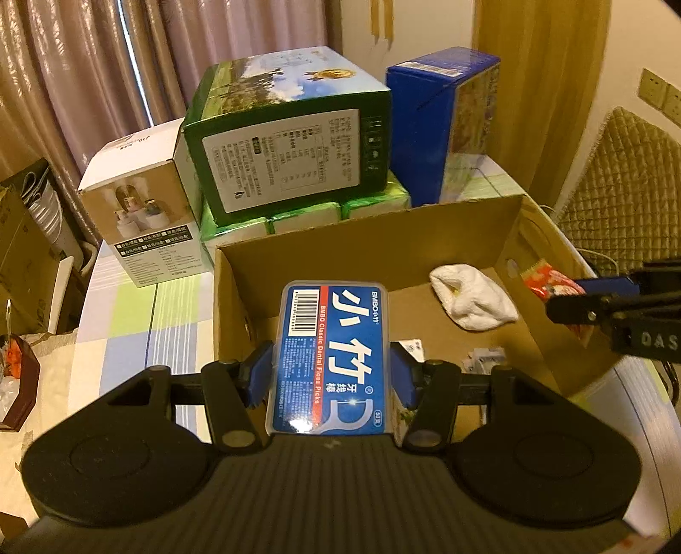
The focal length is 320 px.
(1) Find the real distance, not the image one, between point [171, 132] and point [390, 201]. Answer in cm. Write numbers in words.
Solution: twenty-eight centimetres
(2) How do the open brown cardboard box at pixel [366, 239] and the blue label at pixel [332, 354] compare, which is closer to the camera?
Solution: the blue label
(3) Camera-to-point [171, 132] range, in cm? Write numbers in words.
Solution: thirty-three centimetres
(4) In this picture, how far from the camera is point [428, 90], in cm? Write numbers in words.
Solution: thirty-two centimetres
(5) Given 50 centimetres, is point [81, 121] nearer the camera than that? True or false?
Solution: false
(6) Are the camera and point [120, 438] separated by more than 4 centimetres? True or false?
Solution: true
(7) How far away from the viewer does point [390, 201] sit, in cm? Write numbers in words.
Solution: thirty-seven centimetres
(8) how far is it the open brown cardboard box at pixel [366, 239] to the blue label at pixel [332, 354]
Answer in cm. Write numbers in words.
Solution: nineteen centimetres
